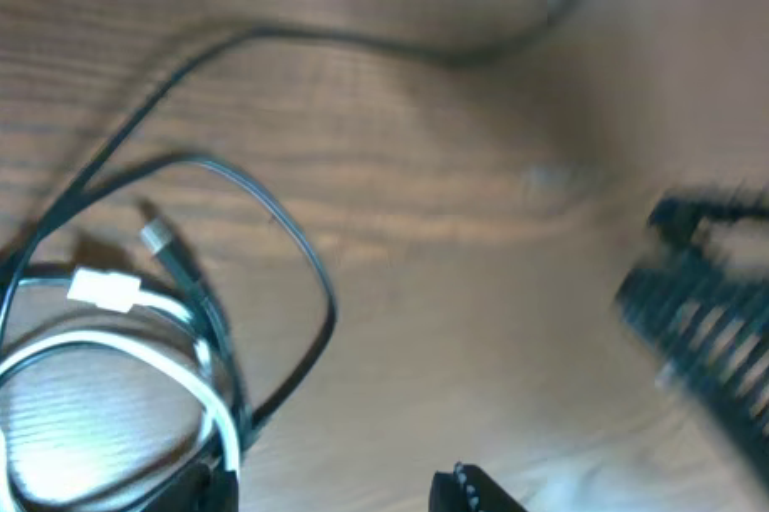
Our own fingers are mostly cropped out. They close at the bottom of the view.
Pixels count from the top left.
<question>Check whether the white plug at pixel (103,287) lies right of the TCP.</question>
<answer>no</answer>
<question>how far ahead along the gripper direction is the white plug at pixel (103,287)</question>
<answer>roughly 14 centimetres</answer>
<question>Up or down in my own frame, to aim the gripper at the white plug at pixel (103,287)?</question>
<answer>down</answer>
